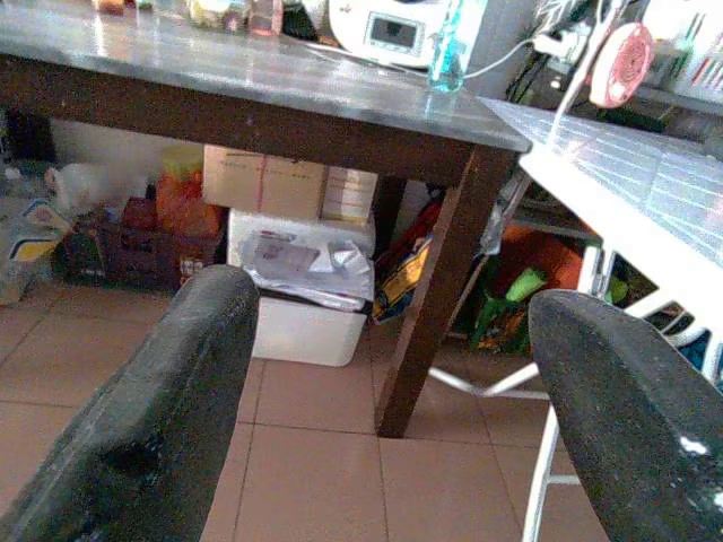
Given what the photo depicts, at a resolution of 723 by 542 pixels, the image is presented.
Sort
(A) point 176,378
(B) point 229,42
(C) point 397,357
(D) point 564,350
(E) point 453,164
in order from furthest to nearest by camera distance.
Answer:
(C) point 397,357
(B) point 229,42
(E) point 453,164
(D) point 564,350
(A) point 176,378

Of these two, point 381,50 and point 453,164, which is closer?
point 453,164

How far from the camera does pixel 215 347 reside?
7.4 centimetres

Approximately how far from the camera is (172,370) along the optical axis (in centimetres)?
6.5

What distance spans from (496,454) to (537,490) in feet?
0.70

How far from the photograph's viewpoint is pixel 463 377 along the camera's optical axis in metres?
1.24

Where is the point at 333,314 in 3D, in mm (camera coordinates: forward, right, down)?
(1054, -71, 104)

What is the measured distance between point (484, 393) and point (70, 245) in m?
1.09

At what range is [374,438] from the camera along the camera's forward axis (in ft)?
3.34

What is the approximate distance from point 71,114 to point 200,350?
2.223 ft

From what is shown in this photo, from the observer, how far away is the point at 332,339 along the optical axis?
3.629 feet

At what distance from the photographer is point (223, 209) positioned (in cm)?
123.3

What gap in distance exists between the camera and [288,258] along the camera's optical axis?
1.07 m

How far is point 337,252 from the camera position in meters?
1.10

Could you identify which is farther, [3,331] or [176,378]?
[3,331]

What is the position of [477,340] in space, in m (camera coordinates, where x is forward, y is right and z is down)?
(1.276, 0.312, 0.198)

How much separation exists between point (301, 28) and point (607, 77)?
648 millimetres

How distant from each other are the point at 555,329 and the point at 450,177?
62.9 cm

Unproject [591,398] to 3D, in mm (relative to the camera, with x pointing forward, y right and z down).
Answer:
(79, 39, 22)

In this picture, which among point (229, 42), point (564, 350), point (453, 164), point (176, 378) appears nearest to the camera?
point (176, 378)

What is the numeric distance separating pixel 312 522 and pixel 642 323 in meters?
0.90

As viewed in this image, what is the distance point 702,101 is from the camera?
97.3 cm

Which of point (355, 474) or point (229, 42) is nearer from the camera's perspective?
point (229, 42)
